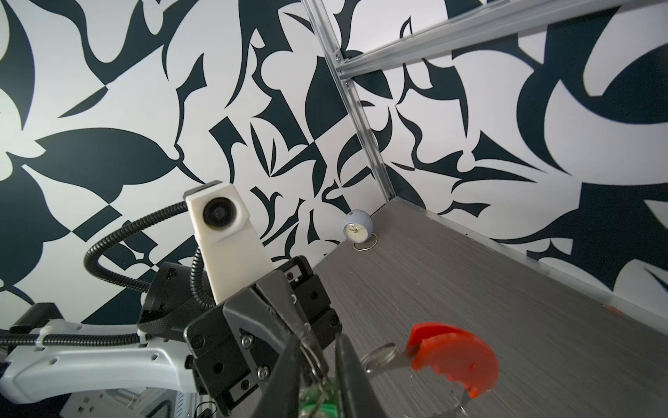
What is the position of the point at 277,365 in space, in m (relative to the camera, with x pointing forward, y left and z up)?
(0.075, 0.013, -0.046)

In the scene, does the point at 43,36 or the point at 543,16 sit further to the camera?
the point at 43,36

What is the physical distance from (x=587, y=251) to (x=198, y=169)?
2.555ft

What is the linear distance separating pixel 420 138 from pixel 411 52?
0.198 meters

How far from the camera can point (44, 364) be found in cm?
23.9

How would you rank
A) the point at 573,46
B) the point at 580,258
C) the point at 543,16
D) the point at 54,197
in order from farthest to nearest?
1. the point at 54,197
2. the point at 580,258
3. the point at 573,46
4. the point at 543,16

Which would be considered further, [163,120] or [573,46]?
[163,120]

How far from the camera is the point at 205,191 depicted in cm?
15.4

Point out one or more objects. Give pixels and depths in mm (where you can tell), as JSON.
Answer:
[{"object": "straight frame rails", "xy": [365, 138], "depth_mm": 726}, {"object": "keys", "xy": [317, 407]}]

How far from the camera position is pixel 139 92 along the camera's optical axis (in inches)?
19.53

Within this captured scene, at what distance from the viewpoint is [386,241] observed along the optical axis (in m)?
0.668

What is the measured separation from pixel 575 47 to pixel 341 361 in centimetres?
39.5

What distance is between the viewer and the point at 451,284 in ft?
1.618

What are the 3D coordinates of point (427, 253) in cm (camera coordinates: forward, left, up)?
(57.4, -26.5, -9.6)

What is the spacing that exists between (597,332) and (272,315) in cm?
49.6

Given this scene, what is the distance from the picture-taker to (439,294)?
491mm

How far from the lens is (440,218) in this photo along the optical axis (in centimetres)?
65.0

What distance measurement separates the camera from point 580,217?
35.7cm
